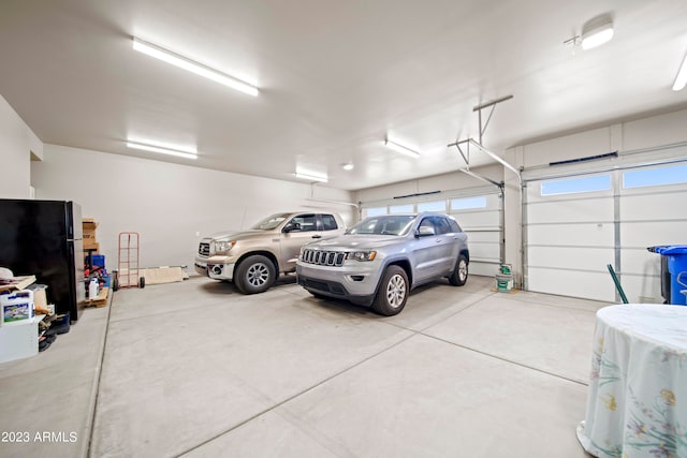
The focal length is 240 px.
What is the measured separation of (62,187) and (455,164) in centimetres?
1044

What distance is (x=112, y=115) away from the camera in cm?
432

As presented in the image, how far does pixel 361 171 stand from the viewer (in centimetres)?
828

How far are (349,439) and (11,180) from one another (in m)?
6.29

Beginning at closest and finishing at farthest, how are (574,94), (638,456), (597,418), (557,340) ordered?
(638,456), (597,418), (557,340), (574,94)

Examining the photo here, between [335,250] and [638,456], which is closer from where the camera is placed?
[638,456]

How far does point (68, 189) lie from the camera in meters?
5.76

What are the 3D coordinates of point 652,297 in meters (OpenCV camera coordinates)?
(5.58, 1.24, 4.36)

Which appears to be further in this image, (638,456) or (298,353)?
(298,353)

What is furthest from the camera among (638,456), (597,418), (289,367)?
(289,367)

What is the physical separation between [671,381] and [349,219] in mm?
11267

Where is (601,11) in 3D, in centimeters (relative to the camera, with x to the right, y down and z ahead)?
(246, -207, 229)

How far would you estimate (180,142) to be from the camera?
5629 millimetres

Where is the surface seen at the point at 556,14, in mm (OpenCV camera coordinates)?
(2064, -2080, 2332)

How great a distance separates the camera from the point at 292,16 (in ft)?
7.74

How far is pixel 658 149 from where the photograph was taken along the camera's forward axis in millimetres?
4352

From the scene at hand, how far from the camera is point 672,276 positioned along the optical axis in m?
3.62

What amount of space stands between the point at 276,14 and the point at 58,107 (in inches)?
175

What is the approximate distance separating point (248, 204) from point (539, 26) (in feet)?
27.7

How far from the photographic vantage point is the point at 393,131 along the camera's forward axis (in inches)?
202

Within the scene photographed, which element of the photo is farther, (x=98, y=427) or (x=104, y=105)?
(x=104, y=105)

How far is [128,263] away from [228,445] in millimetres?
6772

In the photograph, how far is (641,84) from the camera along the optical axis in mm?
3471
